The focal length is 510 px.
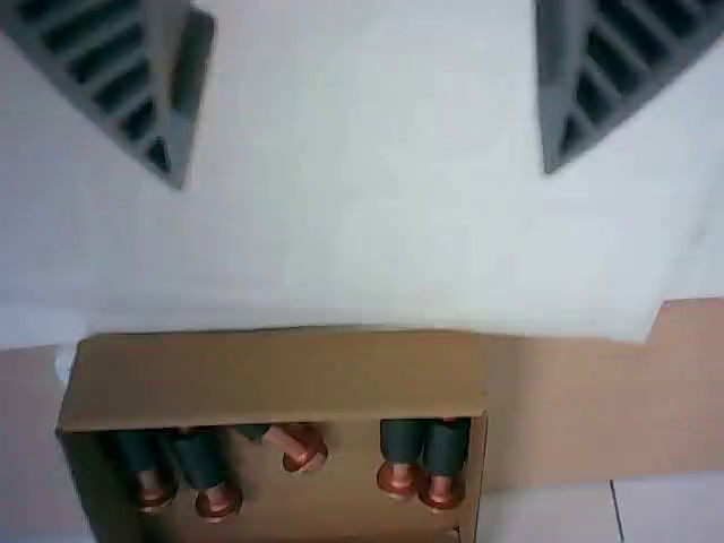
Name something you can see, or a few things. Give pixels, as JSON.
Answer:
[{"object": "box", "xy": [273, 379]}]

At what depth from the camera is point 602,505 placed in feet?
0.82

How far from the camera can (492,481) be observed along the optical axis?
0.26 metres
